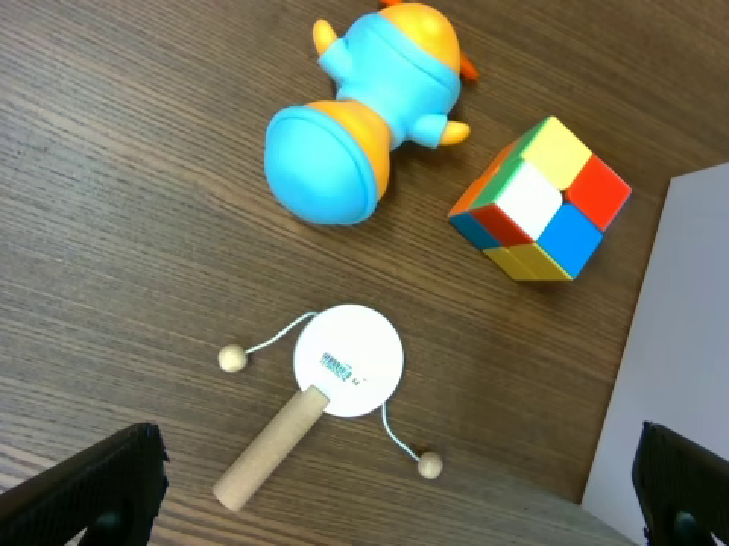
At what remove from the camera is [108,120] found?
21.7 centimetres

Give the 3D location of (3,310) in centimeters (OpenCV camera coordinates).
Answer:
(-14.4, 1.5, 20.7)

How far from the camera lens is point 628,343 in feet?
0.845

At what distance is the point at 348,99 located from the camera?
207mm

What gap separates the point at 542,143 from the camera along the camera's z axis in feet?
0.656

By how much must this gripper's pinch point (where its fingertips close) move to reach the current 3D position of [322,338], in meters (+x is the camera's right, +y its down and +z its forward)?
(-0.024, -0.005, 0.125)

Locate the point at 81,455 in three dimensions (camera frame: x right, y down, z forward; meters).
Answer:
(-0.044, 0.029, 0.080)

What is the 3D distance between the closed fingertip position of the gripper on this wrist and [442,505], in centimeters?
16.6

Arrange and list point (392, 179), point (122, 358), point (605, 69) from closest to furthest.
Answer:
1. point (122, 358)
2. point (392, 179)
3. point (605, 69)

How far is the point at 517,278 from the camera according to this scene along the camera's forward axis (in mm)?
244

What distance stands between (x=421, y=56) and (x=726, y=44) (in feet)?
0.740

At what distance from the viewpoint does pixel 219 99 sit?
0.742 ft

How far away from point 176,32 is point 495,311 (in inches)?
7.77

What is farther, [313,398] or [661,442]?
[313,398]

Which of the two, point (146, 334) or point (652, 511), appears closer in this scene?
point (652, 511)

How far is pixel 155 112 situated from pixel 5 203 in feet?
0.228

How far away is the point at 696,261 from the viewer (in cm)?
23.4

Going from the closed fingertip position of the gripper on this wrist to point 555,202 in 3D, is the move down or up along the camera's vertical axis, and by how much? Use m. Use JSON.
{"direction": "up", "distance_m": 0.063}

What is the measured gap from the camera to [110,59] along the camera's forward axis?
218 mm

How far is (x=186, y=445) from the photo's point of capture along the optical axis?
0.217 meters

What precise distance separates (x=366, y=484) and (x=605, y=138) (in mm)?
222

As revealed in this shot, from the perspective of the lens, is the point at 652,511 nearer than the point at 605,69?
Yes

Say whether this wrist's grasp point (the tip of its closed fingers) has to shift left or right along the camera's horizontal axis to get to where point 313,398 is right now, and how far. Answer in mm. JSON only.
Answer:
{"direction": "left", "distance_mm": 28}

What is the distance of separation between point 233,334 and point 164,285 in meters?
0.035

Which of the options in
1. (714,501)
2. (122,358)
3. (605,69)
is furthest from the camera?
(605,69)

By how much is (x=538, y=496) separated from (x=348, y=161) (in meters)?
0.194

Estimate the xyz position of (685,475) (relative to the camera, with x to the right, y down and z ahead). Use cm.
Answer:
(5.2, 3.3, 7.5)
